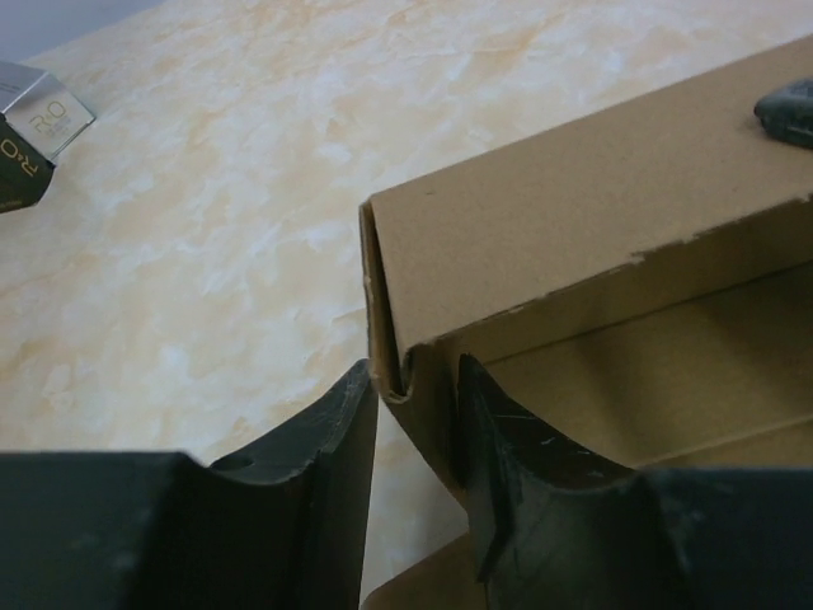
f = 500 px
Q1. does the tool need to go right to center on the box seen at column 616, row 259
A. Yes B. No
A1. A

